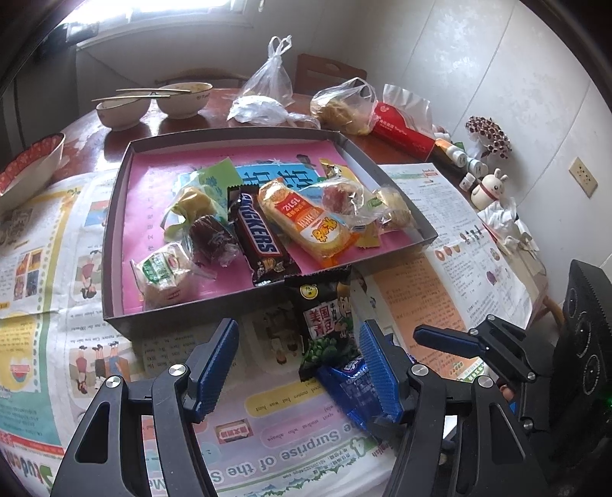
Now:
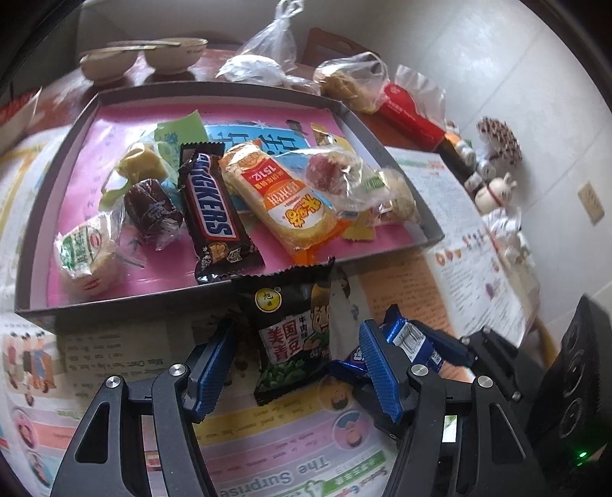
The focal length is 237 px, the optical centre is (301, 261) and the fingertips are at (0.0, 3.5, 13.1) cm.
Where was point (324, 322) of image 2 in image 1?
[348, 309]
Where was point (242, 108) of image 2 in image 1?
[257, 148]
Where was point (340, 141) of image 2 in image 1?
[344, 170]
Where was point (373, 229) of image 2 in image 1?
[379, 237]
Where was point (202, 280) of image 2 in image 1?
[259, 285]
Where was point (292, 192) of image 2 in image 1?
[315, 217]
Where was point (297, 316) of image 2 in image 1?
[328, 303]
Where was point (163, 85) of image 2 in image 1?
[187, 133]
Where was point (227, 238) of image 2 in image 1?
[273, 254]
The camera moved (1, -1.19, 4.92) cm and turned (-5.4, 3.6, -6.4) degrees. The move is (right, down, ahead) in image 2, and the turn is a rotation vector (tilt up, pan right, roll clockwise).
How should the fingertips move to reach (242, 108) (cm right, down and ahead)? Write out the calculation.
In image 1: (257, 148)
Lens distortion: too large to triangulate
Depth ≈ 22.0 cm
Right of the camera ≈ -6.7 cm
Down from the camera ≈ -17.4 cm
From the fingertips = (right, down, depth) - fingertips = (-6.7, -17.4, 22.0) - (0.0, 3.5, 13.1) = (-6.7, -20.9, 8.9) cm
Would closing now pinch that exact spot? no
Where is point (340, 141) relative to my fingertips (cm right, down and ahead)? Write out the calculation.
In image 1: (344, 170)
Lens distortion: too large to triangulate
Depth ≈ 18.5 cm
Right of the camera ≈ 3.5 cm
Down from the camera ≈ -10.5 cm
From the fingertips = (right, down, depth) - fingertips = (3.5, -10.5, 18.5) - (0.0, 3.5, 13.1) = (3.5, -14.0, 5.4) cm
Would closing now pinch that exact spot? no
